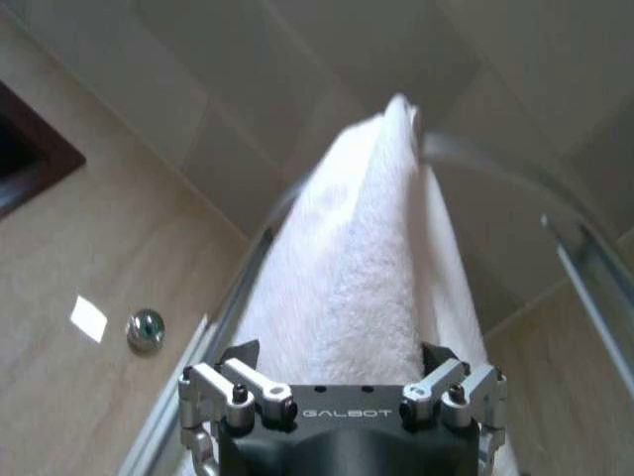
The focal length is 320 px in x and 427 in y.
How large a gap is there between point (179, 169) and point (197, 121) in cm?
17.5

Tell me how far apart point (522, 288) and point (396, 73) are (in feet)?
2.15

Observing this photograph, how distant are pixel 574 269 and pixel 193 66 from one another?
1.06m

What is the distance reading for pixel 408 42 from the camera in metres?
0.85

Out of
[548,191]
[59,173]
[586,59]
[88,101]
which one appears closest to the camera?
[548,191]

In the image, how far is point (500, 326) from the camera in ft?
3.64

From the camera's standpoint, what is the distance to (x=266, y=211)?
1.17 meters

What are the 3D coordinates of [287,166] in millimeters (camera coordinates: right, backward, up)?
(-108, -1089, 194)

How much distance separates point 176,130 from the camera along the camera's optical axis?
113.4 centimetres

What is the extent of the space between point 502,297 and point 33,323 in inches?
51.49

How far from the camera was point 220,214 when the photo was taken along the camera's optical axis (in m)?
1.23

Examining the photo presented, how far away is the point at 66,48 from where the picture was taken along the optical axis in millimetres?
1108

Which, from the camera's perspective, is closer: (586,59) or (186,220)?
(586,59)

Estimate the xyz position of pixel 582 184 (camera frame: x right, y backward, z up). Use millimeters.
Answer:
(738, -896, 121)

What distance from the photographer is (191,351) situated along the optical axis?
2.913 feet

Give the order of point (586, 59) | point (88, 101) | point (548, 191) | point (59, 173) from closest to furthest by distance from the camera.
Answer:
point (548, 191) < point (586, 59) < point (59, 173) < point (88, 101)

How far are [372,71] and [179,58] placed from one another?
0.61m

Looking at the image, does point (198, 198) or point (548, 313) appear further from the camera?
point (198, 198)

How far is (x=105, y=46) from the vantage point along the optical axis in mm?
1070

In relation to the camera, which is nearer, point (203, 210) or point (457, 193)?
point (457, 193)

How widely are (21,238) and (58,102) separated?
43.3cm

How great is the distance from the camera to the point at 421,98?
0.90 meters

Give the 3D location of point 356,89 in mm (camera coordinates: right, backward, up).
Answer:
(106, -935, 333)
